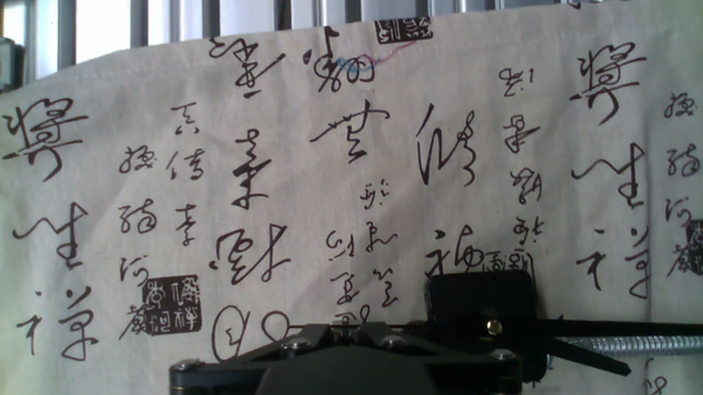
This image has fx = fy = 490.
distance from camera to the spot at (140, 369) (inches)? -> Roughly 10.4 in from the viewpoint.
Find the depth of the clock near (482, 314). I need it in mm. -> The depth is 244 mm.
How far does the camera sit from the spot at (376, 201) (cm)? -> That's 27.4 cm.
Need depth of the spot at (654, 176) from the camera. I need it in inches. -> Depth: 11.0 in.
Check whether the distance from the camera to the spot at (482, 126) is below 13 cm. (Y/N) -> N.
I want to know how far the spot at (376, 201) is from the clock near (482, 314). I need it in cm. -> Somewhere around 8.1 cm.
